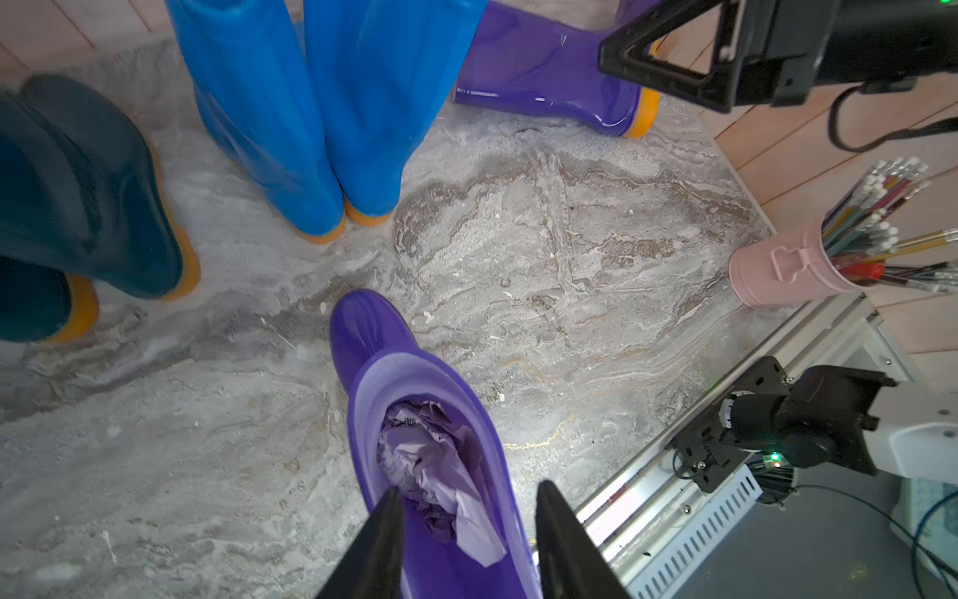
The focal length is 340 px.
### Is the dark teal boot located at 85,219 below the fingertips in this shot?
no

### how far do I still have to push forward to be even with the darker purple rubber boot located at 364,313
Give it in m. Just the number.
0.237

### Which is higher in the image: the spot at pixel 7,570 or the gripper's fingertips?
the gripper's fingertips

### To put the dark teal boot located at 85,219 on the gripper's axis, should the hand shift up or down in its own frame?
up

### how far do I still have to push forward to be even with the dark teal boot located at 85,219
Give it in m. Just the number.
0.172

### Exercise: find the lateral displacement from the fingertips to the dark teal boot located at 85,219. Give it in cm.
left by 26.8

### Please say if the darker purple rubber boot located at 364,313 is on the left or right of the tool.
left

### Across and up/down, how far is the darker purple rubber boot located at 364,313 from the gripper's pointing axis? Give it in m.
left by 0.107, down by 0.071

